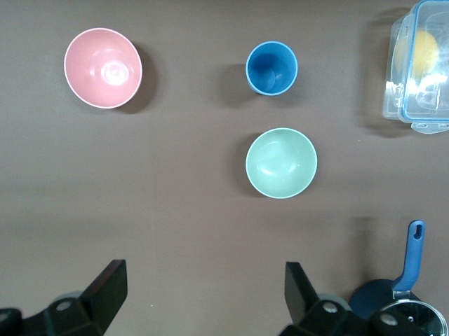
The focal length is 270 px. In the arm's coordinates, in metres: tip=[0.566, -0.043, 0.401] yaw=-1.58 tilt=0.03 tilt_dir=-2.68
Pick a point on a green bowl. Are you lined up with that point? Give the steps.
Green bowl: pixel (282, 162)
Going straight down, the gripper lands at: (216, 170)
Error right in the image ≈ 0.136 m
Error up in the image ≈ 0.014 m
Image right, in the arm's axes = (cos(yaw), sin(yaw)) = (cos(-1.58), sin(-1.58)) = (-0.009, -1.000)
Image up, in the arm's axes = (-sin(yaw), cos(yaw)) = (1.000, -0.009)
Move = error right × image right + error up × image up = 0.136 × (-0.009, -1.000) + 0.014 × (1.000, -0.009) = (0.013, -0.136) m
Target = tip + move = (0.566, -0.043) + (0.013, -0.136) = (0.579, -0.179) m
Distance to move = √(0.013² + (-0.136)²) = 0.137 m
Lined up (within 0.02 m)? 0.137 ≥ 0.02, so no
